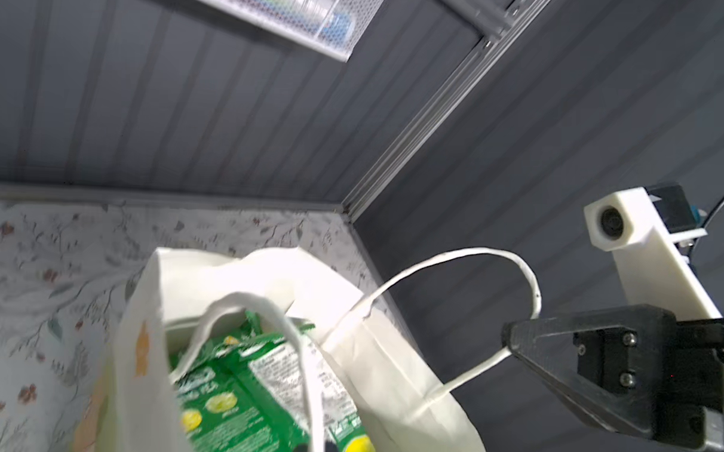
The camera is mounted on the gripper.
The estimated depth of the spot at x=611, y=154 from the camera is 65.5 cm.
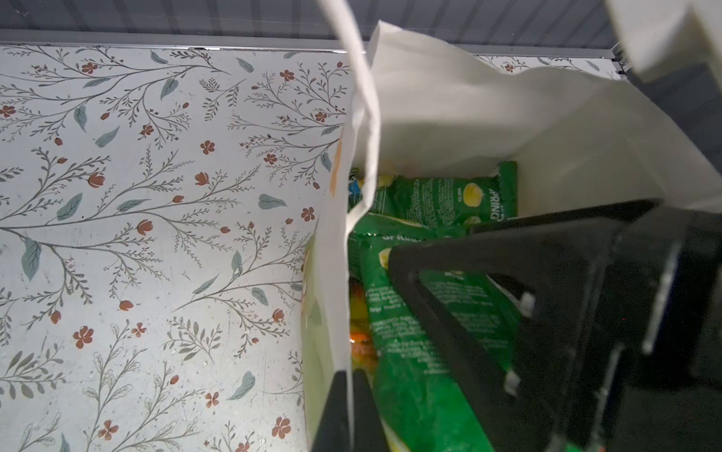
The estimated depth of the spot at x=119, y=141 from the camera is 33.6 cm.
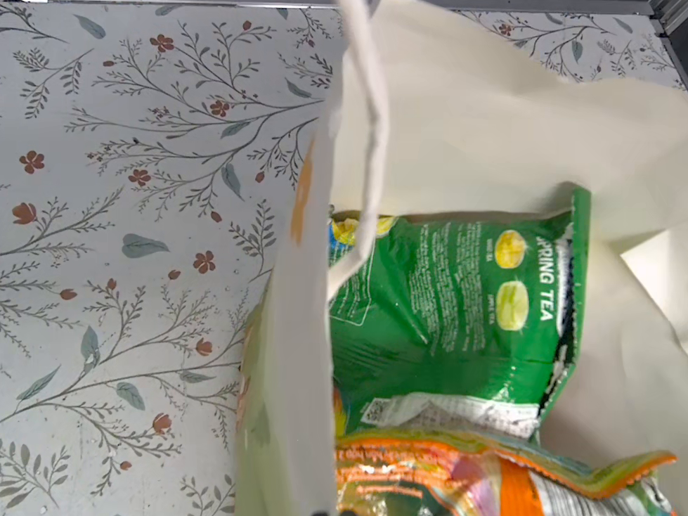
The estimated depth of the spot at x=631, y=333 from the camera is 18.9 cm.
